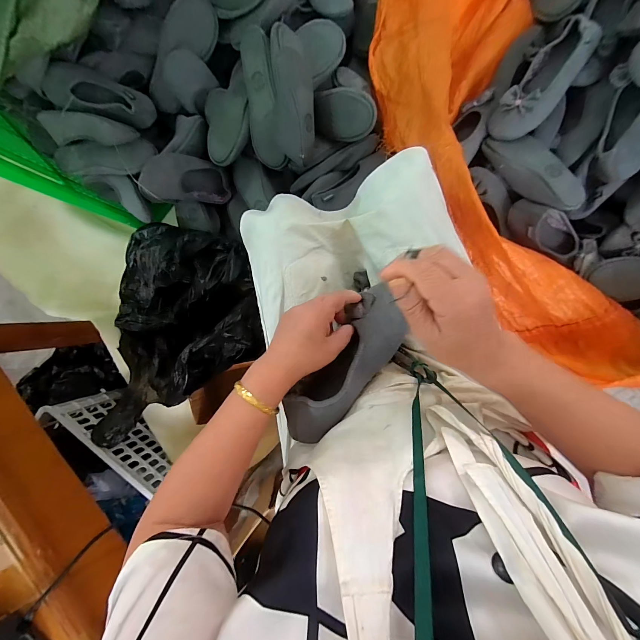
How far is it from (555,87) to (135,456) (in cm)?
126.6

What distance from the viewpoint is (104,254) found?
3.331 feet

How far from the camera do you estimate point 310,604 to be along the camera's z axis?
0.18 metres

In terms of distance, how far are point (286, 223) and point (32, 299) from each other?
37.80 inches

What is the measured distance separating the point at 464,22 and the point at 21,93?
1.11m

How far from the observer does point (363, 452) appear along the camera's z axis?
280 millimetres

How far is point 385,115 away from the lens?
68.1 cm

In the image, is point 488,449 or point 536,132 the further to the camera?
point 536,132

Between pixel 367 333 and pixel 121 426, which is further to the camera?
pixel 121 426

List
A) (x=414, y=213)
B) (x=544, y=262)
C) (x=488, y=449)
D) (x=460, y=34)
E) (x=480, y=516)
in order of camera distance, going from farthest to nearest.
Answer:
1. (x=460, y=34)
2. (x=544, y=262)
3. (x=414, y=213)
4. (x=488, y=449)
5. (x=480, y=516)

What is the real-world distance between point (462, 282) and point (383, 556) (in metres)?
0.19

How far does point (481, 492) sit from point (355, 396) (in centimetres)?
18.9

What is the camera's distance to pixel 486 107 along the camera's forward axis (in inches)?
27.25

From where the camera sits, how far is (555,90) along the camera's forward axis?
2.032ft

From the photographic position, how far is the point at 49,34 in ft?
1.91

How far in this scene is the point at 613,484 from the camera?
25.5 centimetres

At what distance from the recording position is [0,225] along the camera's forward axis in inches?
37.18

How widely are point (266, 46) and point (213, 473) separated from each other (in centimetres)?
75.1

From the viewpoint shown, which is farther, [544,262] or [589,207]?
[589,207]

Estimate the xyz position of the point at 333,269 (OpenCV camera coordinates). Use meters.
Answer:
(0.021, -0.079, 0.474)

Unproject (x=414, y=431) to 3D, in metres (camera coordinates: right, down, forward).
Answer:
(0.088, 0.104, 0.282)

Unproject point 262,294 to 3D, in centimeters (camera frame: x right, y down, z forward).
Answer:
(-8.9, -4.0, 47.0)

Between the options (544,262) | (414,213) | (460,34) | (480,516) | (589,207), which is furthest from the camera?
(460,34)
